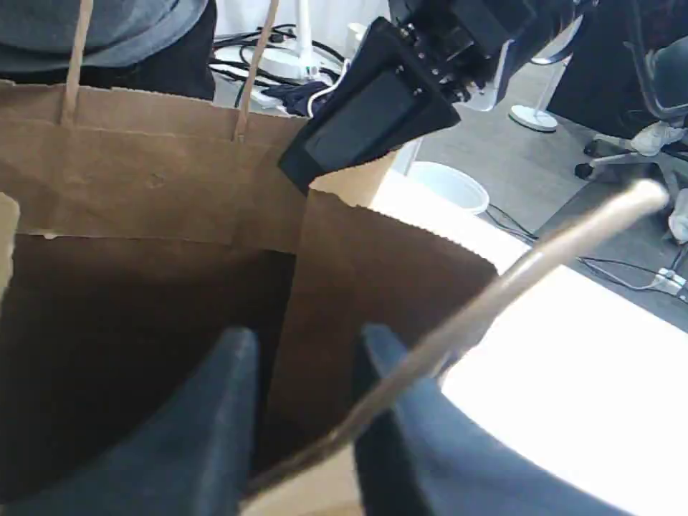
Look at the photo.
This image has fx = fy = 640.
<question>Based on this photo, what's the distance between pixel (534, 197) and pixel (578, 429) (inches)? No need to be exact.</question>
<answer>Around 102 in</answer>
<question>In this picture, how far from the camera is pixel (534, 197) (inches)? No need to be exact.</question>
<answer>Around 119 in</answer>
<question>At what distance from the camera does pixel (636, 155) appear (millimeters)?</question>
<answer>Around 3465 mm</answer>
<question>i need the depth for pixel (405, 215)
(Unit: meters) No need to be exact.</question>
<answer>Around 0.77 m</answer>
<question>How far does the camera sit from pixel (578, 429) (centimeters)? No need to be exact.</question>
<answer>Around 56 cm</answer>
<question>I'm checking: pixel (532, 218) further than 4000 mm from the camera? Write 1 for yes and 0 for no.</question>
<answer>0</answer>
